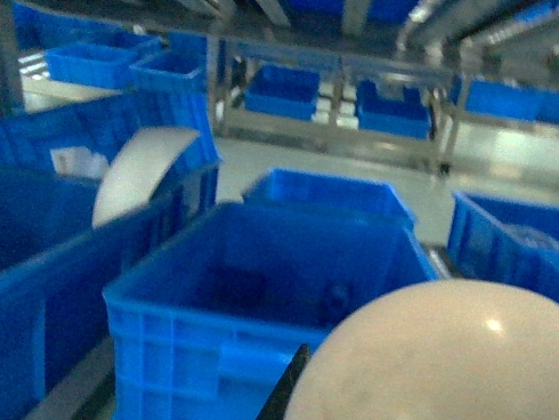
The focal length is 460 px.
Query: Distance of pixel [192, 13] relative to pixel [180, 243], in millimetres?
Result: 591 mm.
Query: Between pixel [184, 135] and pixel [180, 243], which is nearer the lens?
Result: Pixel [180, 243].
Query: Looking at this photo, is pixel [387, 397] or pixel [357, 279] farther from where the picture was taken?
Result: Pixel [357, 279].
